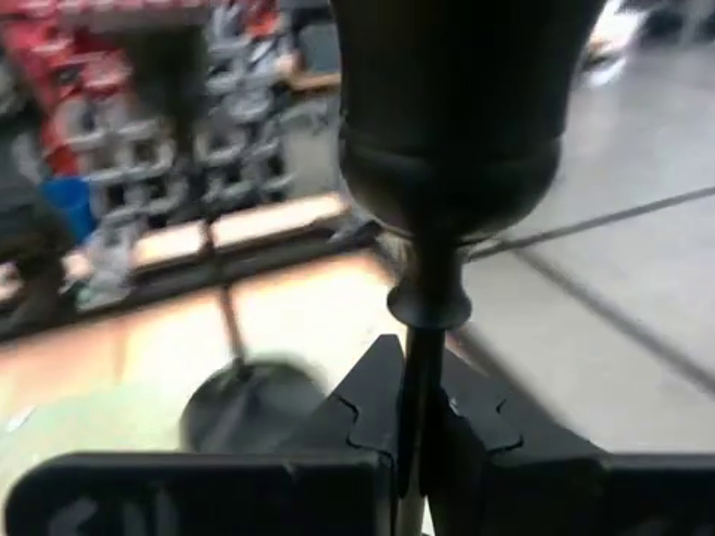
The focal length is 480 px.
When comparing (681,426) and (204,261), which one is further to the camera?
(681,426)

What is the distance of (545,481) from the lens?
0.044 meters

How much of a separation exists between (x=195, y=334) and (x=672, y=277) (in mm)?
2070

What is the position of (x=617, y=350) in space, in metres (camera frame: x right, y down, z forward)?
(0.884, 0.282, 1.641)

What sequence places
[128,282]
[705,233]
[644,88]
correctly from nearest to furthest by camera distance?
1. [128,282]
2. [705,233]
3. [644,88]

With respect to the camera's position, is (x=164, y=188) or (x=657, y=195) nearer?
(x=164, y=188)

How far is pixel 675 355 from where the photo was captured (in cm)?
160.5

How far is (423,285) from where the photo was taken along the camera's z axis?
73mm

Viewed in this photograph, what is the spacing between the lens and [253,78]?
1.973 meters

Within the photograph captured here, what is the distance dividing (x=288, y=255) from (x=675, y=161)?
318.8 cm

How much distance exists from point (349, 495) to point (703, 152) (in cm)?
378.4

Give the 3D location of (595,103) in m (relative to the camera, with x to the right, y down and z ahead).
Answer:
(2.011, -1.395, 4.091)

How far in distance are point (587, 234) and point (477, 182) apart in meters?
2.501

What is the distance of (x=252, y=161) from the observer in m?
2.187

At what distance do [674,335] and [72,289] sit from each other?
1.844 m

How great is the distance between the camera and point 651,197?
101.72 inches

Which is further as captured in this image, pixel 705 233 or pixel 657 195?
pixel 657 195

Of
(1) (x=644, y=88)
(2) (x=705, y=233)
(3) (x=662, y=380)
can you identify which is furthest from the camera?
(1) (x=644, y=88)

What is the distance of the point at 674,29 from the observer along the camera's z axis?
4980mm

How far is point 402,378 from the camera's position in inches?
3.22

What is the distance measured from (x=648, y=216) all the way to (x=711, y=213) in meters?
0.304

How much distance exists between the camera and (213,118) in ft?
6.742

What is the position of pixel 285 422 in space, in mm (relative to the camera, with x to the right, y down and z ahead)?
(-31, 66, 204)
